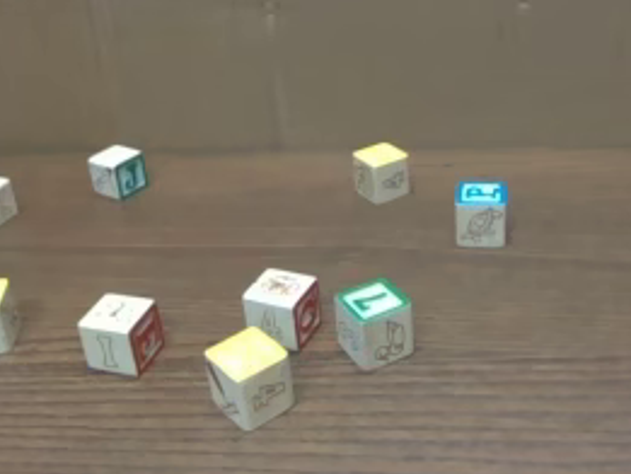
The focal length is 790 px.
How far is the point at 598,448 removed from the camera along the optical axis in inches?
13.46

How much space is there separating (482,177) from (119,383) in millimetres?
304

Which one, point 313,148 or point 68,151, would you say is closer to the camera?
point 313,148

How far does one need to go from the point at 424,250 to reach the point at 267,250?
0.330 feet

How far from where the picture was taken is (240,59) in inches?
24.61

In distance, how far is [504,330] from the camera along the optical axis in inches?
16.40

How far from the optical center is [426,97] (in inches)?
24.15

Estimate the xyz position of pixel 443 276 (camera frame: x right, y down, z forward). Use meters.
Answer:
(0.075, 0.023, 0.465)

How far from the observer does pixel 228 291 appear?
472 millimetres

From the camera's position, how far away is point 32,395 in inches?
15.90

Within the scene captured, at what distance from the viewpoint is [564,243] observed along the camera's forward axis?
19.11 inches

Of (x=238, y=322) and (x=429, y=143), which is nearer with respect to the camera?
(x=238, y=322)

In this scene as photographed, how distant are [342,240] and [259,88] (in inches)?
7.25

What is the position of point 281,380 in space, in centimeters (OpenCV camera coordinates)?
(-1.6, 6.6, 37.1)

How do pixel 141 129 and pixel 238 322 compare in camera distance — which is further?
pixel 141 129

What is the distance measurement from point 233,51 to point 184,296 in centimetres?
23.8

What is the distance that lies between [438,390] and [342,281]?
0.110m

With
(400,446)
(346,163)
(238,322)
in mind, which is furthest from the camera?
(346,163)

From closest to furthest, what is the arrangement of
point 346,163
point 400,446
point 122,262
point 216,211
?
1. point 400,446
2. point 122,262
3. point 216,211
4. point 346,163

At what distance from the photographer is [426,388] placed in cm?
38.4

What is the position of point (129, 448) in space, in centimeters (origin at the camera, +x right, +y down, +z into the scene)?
(-8.6, 9.6, 36.5)

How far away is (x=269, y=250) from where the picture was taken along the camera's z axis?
511 mm

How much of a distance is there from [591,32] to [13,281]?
1.442 feet
